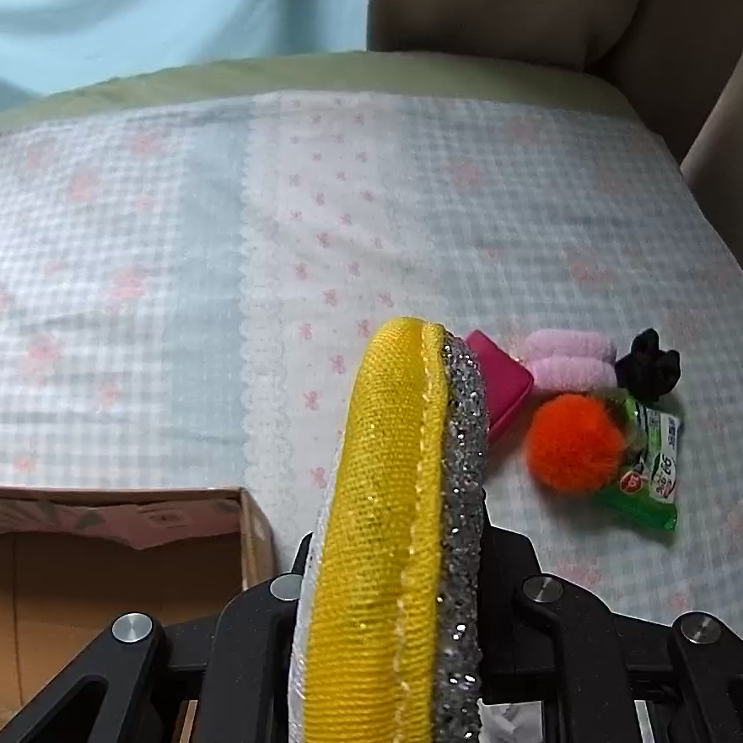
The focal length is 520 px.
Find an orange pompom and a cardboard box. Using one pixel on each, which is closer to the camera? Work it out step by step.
Orange pompom: at (573, 453), depth ≈ 34.2 cm
Cardboard box: at (29, 567), depth ≈ 29.2 cm
Compare the depths: 29.2 < 34.2
Closer to the camera: cardboard box
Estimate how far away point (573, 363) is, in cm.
38.9
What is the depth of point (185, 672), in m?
0.064
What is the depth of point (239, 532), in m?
0.337
